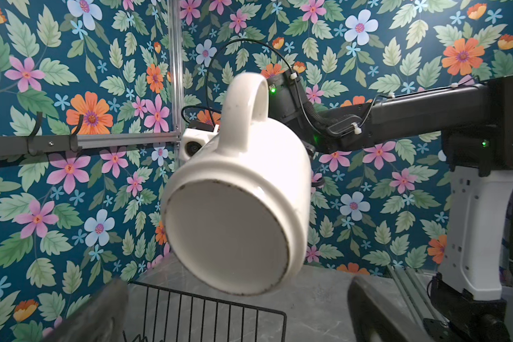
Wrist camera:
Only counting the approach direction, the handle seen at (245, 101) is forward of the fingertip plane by 51 mm.
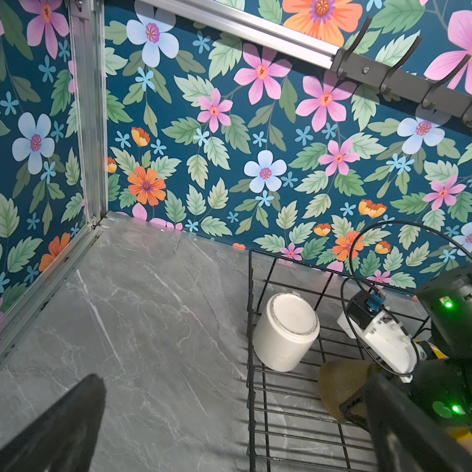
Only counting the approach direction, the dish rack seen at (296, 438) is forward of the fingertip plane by 142 mm.
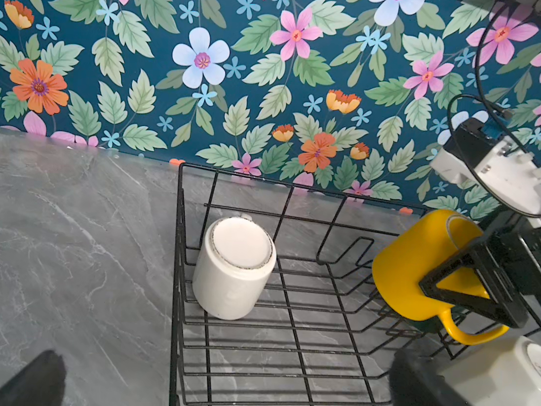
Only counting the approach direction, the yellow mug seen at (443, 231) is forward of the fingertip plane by 204 mm.
